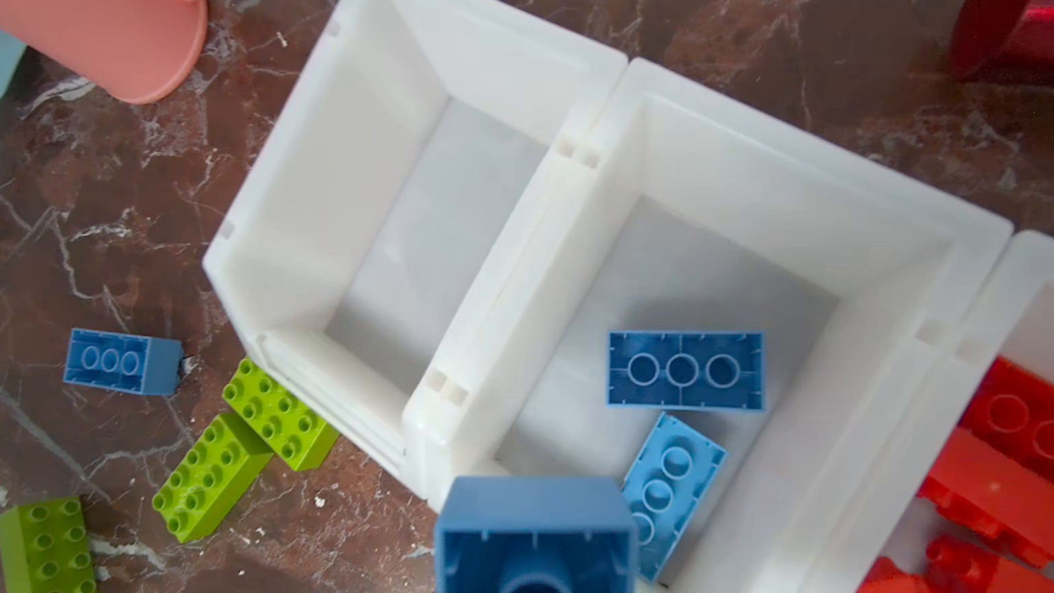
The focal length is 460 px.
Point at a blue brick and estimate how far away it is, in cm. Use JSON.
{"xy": [668, 370], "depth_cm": 19.5}
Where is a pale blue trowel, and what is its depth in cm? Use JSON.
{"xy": [1, 55], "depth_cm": 32.9}
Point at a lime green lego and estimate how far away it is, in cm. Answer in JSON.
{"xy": [42, 531], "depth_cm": 27.5}
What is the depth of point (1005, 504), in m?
0.156
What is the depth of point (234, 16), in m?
0.303
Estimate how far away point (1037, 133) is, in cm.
19.2
